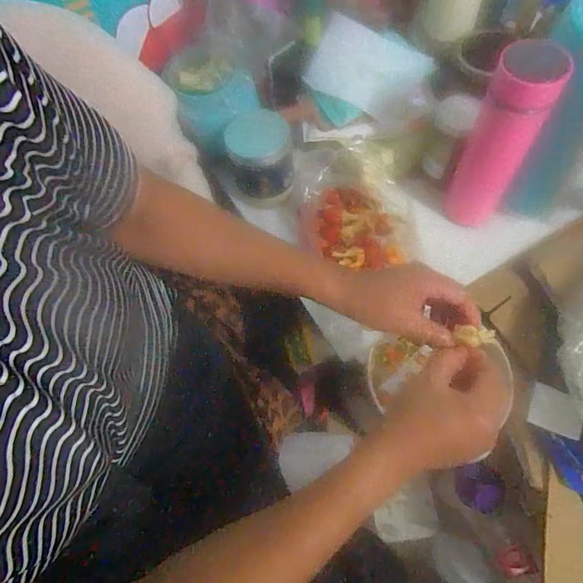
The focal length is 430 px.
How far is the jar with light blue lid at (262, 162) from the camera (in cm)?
59.7
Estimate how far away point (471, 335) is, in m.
0.36
